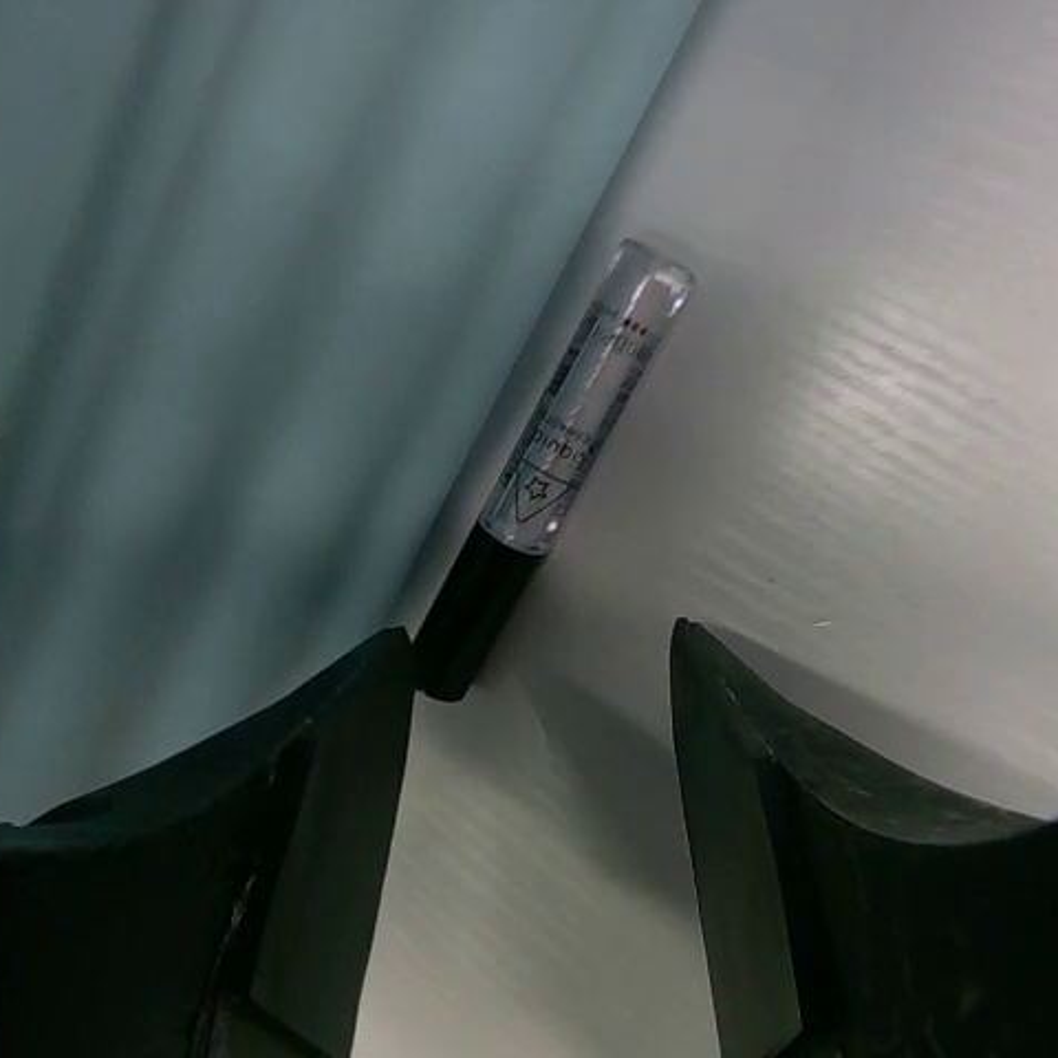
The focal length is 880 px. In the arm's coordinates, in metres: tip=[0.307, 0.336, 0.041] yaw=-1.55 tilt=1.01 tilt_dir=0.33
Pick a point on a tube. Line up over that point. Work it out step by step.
Tube: at (556, 474)
Going straight down, the gripper lands at: (579, 642)
Error right in the picture ~ 0.001 m
Error up in the picture ~ 0.030 m
Picture right, in the arm's axes = (cos(yaw), sin(yaw)) = (cos(-1.55), sin(-1.55)) = (0.021, -1.000)
Picture up, in the arm's axes = (-sin(yaw), cos(yaw)) = (1.000, 0.021)
Move = error right * picture right + error up * picture up = 0.001 * (0.021, -1.000) + 0.030 * (1.000, 0.021) = (0.030, 0.000) m
Target = tip + move = (0.307, 0.336) + (0.030, 0.000) = (0.337, 0.336) m
Distance to move = sqrt(0.030**2 + 0.000**2) = 0.030 m
Lined up already (within 0.02 m)? 0.030 >= 0.02, so no
